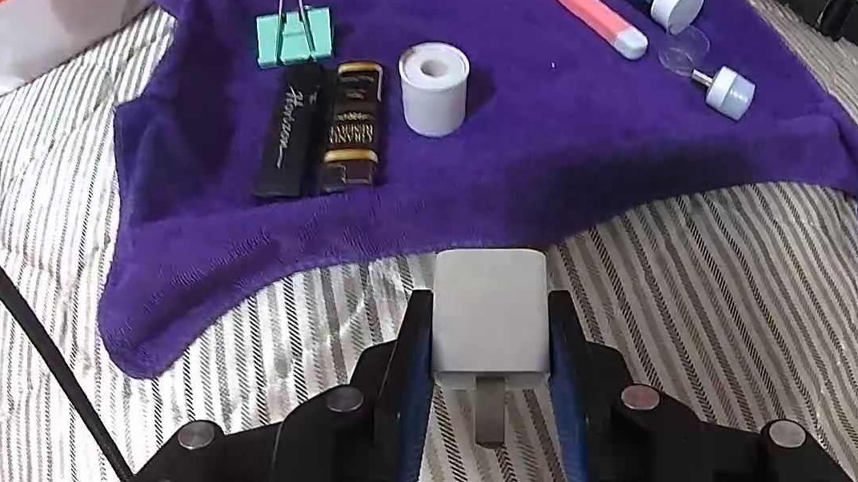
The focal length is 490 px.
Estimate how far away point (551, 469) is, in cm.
14.6
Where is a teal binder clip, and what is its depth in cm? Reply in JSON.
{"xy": [307, 27], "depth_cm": 23.7}
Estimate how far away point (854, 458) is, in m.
0.142
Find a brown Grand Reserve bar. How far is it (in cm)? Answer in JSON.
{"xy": [352, 164], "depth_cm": 19.6}
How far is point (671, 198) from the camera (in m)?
0.215
